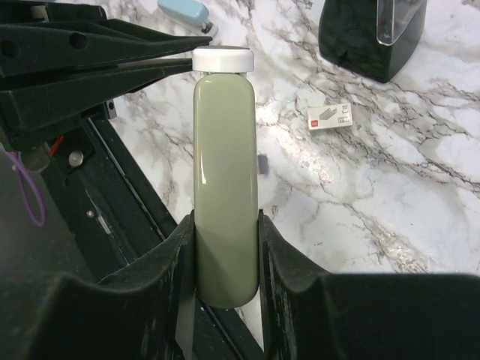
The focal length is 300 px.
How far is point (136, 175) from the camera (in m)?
0.466
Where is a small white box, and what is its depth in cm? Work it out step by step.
Pixel: (328, 116)
Endpoints: (308, 119), (351, 114)
Span in pixels = √((351 - 308)² + (119 - 114)²) = 43 px
True span ≈ 5.3 cm
Distance = focal length × true span / span in pixels = 300 × 5.3 / 43 = 37.0 cm
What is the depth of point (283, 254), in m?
0.091
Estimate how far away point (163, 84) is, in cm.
48.0
